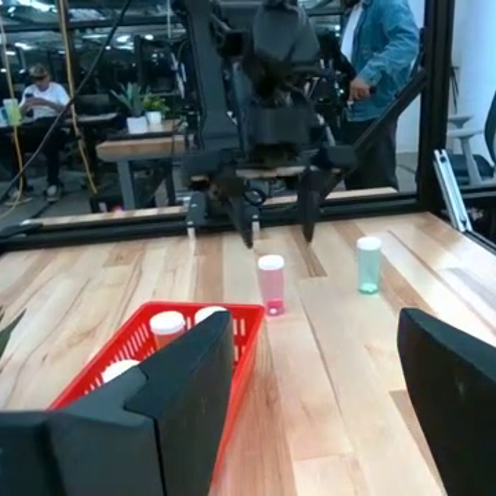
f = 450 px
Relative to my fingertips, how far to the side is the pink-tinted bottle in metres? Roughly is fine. 0.02 m to the left
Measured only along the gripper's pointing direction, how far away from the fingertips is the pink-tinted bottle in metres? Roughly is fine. 0.34 m
